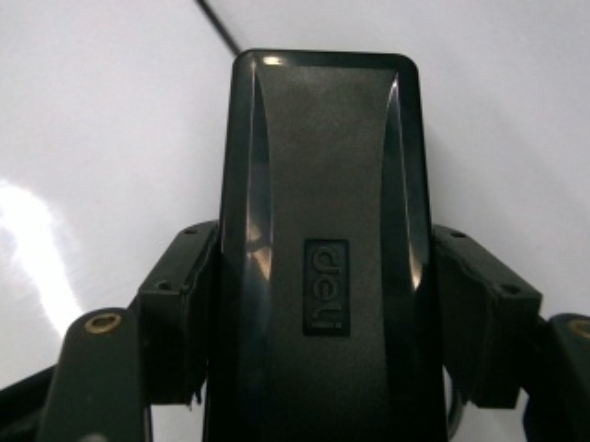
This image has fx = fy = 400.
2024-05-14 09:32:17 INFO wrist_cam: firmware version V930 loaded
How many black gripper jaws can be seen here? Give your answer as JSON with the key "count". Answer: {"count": 2}
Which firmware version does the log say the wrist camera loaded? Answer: The log says the wrist camera loaded firmware version V930.
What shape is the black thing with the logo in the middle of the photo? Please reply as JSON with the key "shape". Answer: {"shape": "rectangular with rounded corners"}
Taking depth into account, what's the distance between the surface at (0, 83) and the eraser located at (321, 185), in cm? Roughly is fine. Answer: 13
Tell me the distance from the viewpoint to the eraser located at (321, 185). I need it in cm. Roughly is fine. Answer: 8
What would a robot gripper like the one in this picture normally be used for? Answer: It is normally used for grasping and holding objects.
